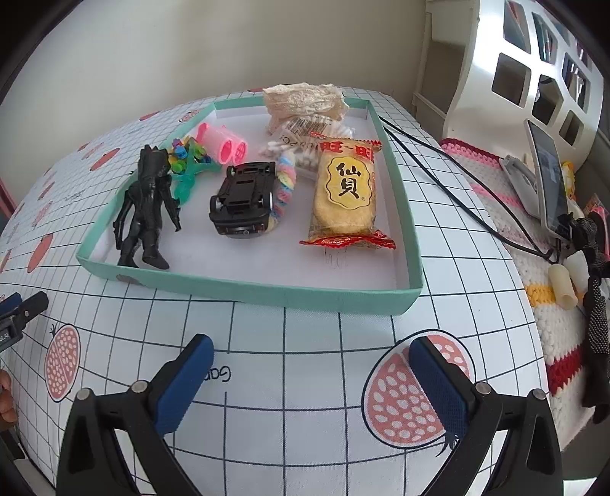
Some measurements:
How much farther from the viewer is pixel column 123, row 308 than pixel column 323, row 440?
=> 4.1 cm.
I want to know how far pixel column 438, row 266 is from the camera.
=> 15.1 cm.
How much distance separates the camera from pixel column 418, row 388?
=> 10.5 cm.
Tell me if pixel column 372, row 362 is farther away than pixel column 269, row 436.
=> Yes.
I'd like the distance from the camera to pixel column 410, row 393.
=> 10.4 cm.
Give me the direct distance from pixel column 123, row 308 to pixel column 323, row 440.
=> 16.2 cm.
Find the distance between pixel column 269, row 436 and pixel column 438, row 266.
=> 15.4 cm.
